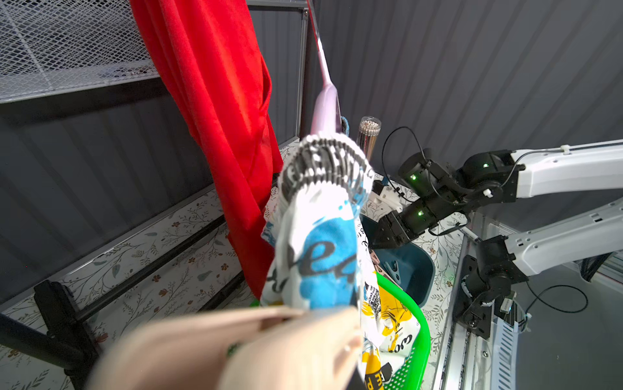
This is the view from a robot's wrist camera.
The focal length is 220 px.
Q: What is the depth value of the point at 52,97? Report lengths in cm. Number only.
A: 37.4
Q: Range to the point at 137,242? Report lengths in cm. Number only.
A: 53.5
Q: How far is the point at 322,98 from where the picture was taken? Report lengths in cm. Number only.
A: 14.7
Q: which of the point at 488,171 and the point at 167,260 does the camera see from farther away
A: point at 167,260
